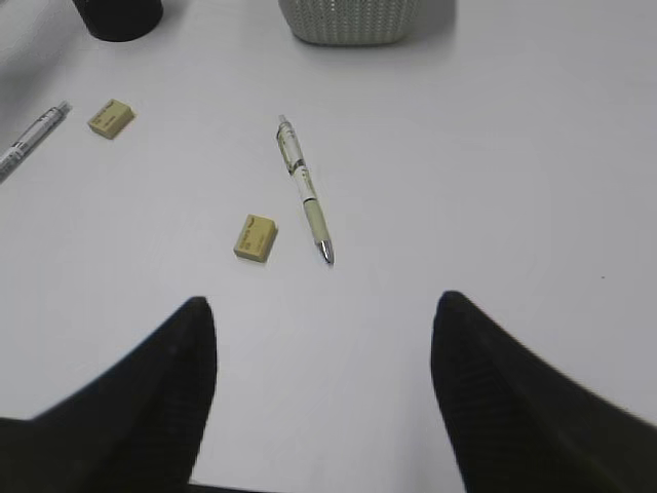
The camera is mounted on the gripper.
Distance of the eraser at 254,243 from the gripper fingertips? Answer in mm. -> About 254 millimeters
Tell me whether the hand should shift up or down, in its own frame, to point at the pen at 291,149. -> Down
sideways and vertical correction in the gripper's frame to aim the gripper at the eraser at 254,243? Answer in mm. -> Left: 48 millimeters, then down: 90 millimeters
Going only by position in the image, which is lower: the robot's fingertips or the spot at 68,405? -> The spot at 68,405
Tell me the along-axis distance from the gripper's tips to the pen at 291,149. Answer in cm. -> About 30.7 centimeters
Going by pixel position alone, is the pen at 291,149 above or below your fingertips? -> Above
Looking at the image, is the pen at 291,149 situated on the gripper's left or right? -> Left
